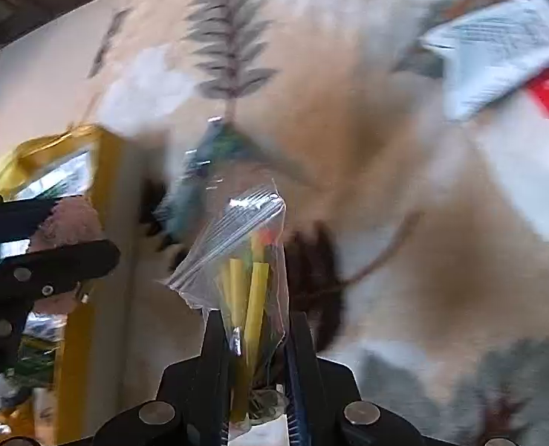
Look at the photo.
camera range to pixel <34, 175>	320 mm
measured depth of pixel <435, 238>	184 mm
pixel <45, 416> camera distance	247 mm
